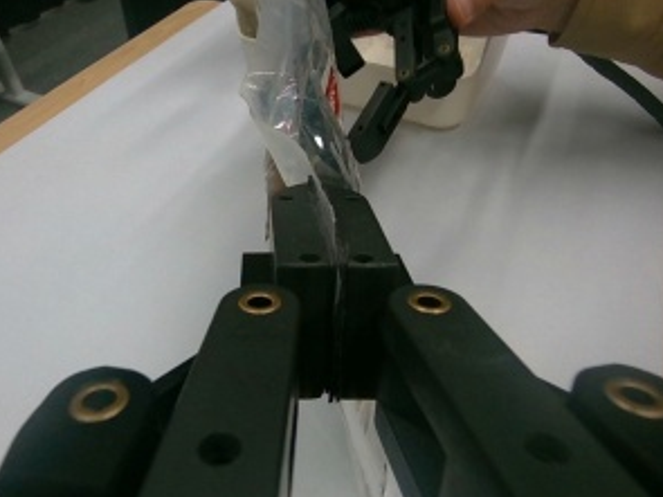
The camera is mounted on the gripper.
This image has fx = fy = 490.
How far is pixel <423, 248> from where the picture was taken? Reply in plain English.

Roughly 33.3 cm from the viewpoint.

What distance is there between pixel <430, 390> and pixel <86, 309>? Reply in plain English.

Around 28.1 cm.

Is pixel <120, 19> at less than 100 cm from the camera? True or false?

false

